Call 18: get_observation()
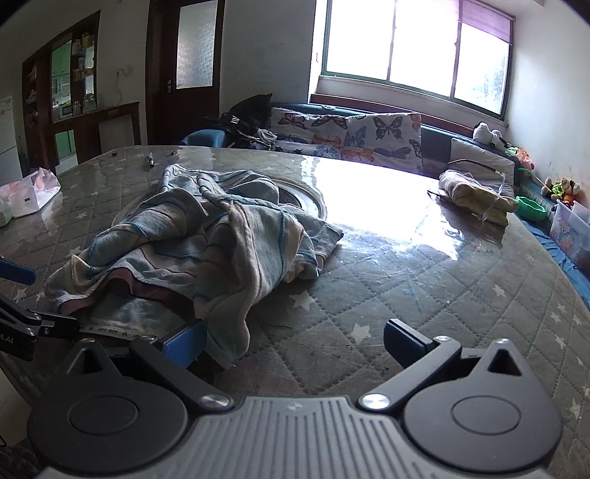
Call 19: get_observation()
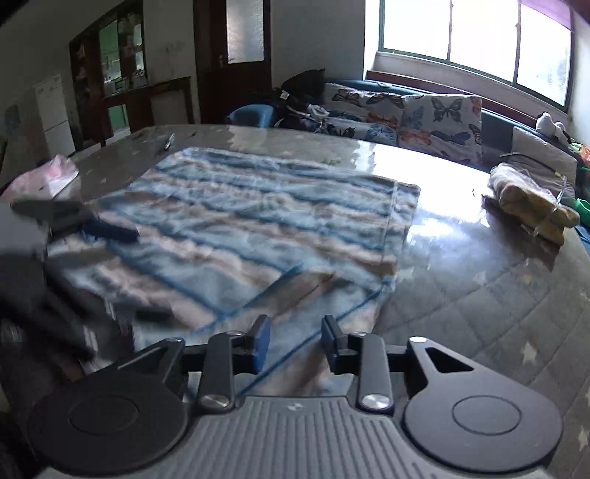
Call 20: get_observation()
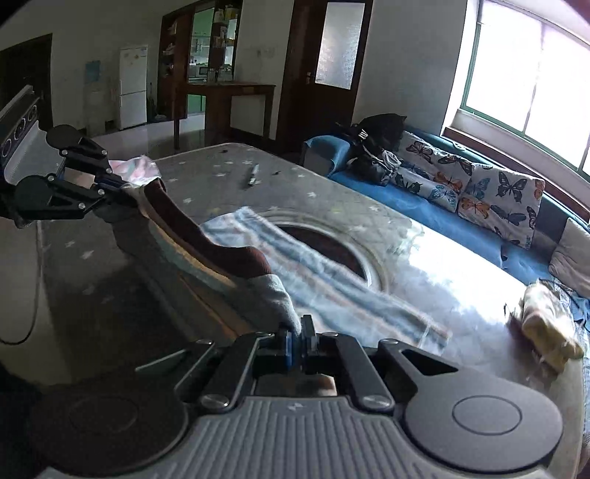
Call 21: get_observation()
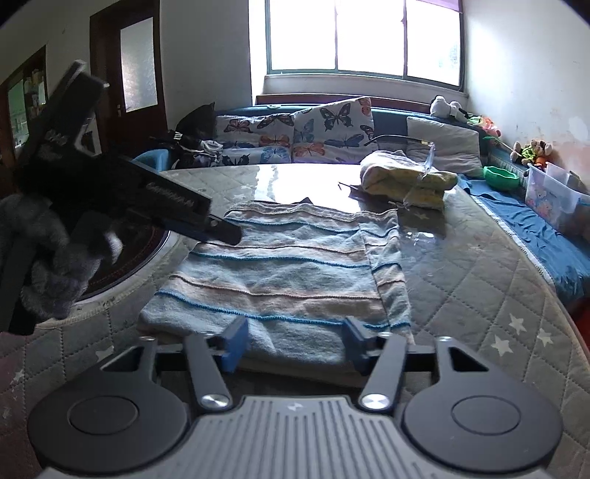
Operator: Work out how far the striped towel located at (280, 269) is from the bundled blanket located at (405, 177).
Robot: Roughly 27.0 cm.
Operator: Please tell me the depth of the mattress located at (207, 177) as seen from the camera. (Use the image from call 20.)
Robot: Looks like 65.0 cm.
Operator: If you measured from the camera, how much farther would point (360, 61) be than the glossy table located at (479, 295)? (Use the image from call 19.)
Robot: By about 138.9 cm.
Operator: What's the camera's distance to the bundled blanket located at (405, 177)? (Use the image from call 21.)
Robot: Close to 37.7 cm.
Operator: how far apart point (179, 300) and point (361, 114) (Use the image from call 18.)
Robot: I'd say 197.4 cm.
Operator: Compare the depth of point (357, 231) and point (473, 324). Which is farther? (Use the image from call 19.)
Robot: Point (357, 231) is deeper.
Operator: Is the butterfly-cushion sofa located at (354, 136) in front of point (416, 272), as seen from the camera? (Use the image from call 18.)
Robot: Nope
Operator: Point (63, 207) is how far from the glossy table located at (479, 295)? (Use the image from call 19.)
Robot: Roughly 38.9 cm in a straight line.
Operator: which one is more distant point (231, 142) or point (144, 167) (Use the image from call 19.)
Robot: I'd go with point (231, 142).
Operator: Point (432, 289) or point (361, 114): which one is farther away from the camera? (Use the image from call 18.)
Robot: Point (361, 114).
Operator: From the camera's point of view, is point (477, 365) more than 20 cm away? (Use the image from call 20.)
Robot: Yep
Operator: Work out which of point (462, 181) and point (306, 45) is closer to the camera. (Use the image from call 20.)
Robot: Point (462, 181) is nearer the lens.
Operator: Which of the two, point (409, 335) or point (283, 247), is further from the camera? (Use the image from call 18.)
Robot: Point (283, 247), I'd say.
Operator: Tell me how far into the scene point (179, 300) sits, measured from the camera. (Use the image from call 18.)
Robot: Roughly 22.7 cm.
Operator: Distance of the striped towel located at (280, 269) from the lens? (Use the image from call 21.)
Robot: Around 22.1 cm.
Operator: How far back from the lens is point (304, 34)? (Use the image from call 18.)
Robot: 161.0 cm, roughly.
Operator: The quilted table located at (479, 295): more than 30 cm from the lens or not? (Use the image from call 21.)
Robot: Nope
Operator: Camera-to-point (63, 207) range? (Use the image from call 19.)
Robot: Point (63, 207) sits about 17.7 cm away.
